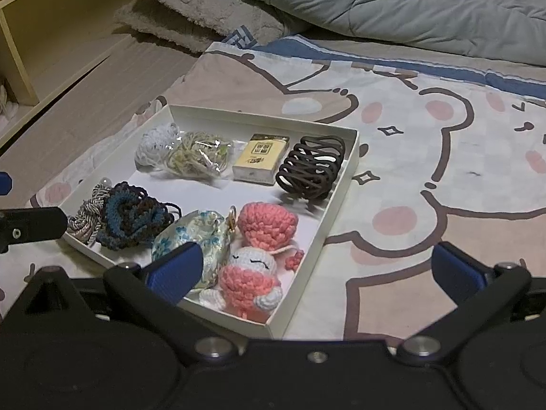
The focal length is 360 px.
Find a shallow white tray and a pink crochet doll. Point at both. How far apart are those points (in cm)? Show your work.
Shallow white tray: pixel (218, 195), depth ≈ 43.1 cm
Pink crochet doll: pixel (268, 227), depth ≈ 32.0 cm
Offset across the image ≈ 8.2 cm
Depth offset = 43.1 - 32.0 = 11.1 cm
Total distance = sqrt(offset across the image^2 + depth offset^2) = sqrt(8.2^2 + 11.1^2) = 13.8 cm
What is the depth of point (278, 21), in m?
0.805
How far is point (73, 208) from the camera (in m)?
0.377
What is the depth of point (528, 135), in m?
0.469
